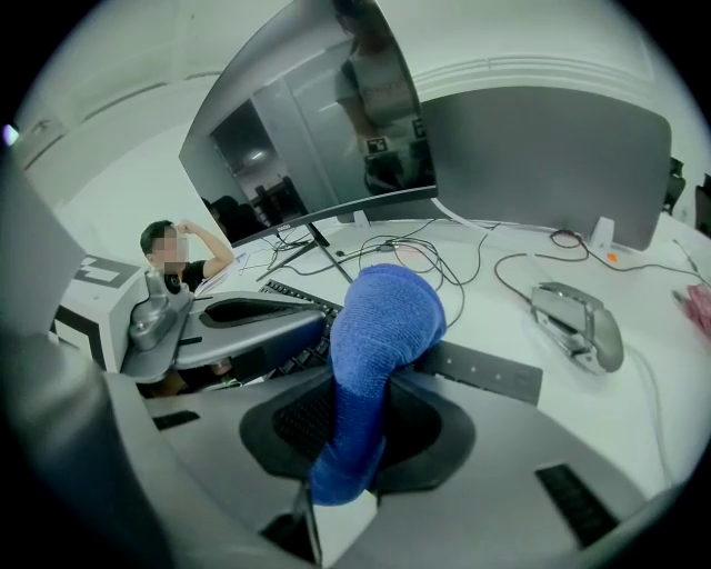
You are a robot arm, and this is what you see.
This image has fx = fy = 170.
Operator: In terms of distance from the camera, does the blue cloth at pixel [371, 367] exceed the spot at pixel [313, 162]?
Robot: no
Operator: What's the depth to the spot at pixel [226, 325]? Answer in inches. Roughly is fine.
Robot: About 4 inches from the camera.
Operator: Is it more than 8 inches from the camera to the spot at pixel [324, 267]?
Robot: yes
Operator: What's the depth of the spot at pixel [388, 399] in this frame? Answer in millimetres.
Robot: Looks like 87 millimetres.
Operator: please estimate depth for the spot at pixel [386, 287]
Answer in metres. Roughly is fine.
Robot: It's roughly 0.10 metres from the lens.
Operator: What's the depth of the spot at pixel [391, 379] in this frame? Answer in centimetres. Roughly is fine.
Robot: 8 centimetres, roughly.
